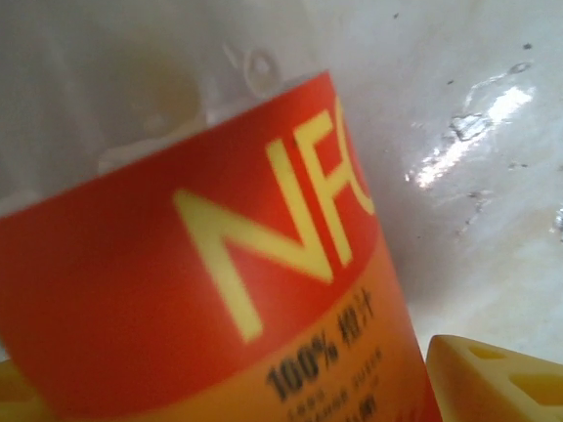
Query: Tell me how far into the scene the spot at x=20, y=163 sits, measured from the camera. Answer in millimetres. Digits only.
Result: 87
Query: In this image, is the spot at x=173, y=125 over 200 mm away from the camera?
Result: No.
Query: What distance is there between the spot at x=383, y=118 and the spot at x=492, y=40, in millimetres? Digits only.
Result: 28
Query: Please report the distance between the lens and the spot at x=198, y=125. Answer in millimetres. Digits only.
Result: 86
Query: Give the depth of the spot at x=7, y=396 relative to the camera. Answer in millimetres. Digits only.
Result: 68
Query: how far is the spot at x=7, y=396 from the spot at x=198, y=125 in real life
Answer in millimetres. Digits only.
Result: 63
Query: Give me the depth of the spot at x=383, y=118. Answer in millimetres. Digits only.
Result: 88
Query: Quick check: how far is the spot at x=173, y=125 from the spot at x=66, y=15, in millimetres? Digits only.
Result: 30
